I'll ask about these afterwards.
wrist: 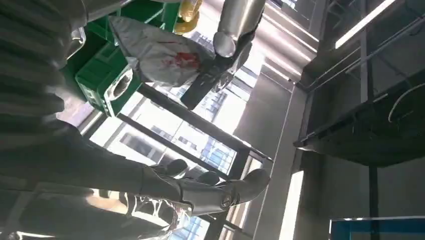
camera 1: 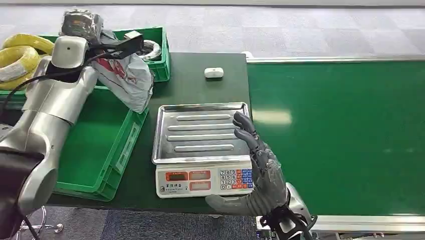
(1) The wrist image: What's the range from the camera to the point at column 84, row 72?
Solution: ~70.7 centimeters
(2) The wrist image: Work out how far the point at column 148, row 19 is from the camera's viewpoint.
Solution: ~70.3 centimeters
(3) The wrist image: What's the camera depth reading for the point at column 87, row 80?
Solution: ~70.2 centimeters
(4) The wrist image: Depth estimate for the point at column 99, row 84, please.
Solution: ~70.9 centimeters
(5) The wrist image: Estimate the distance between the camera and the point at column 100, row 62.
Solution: ~73.5 centimeters
